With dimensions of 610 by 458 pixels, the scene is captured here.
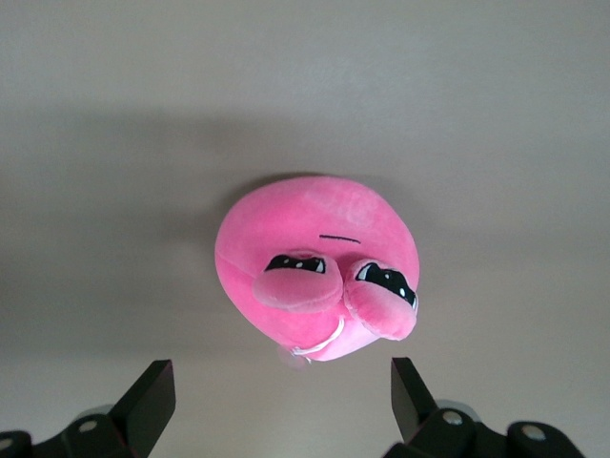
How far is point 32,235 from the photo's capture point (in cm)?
37.9

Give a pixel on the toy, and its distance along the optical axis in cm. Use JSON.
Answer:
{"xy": [314, 267], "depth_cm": 24.0}

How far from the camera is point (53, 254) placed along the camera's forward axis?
0.387 m

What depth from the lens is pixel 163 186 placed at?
0.371 meters

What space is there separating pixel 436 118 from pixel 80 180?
359 mm

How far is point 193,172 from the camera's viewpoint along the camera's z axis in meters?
0.368

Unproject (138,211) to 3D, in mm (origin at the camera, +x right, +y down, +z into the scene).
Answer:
(-173, -20, 377)

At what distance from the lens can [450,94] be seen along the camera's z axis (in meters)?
0.358

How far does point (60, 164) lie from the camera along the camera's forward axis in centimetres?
35.8

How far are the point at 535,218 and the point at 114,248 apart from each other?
1.504 feet

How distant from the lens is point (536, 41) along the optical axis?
34.7 cm

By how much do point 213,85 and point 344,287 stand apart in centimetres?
22.7

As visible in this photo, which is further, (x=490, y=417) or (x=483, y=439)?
(x=490, y=417)

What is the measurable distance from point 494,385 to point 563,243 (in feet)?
0.666

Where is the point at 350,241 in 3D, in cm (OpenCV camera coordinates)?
(3.3, 0.9, 28.7)

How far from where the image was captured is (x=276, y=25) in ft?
1.081

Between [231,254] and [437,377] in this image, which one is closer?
[231,254]

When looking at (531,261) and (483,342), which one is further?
(483,342)
